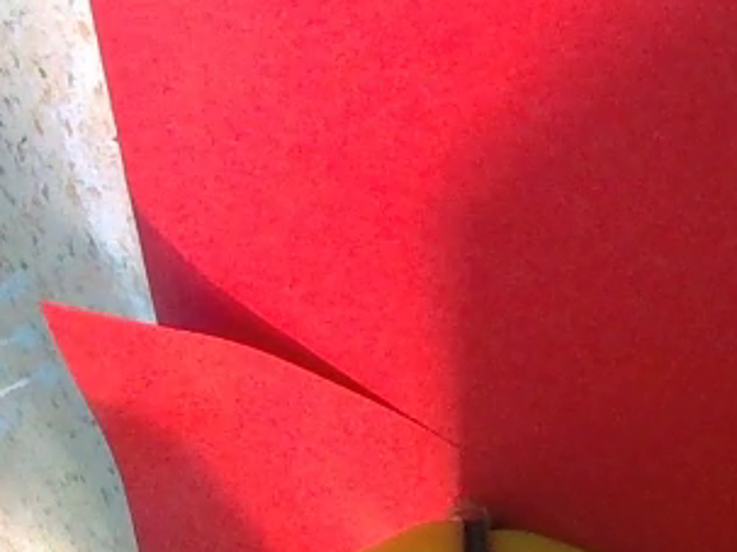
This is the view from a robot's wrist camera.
[request] Is point [395, 492] further away from the camera than point [480, 293]?
[reply] Yep
[request] Distance of point [122, 25] from the lens in cm?
[reply] I'd estimate 11.2 cm.
[request] Is point [203, 186] further back in the scene than point [526, 32]?
[reply] Yep
[request] Find the distance between point [66, 417] and the camera. (Unit: cm)
[reply] Point [66, 417] sits about 20.6 cm away.
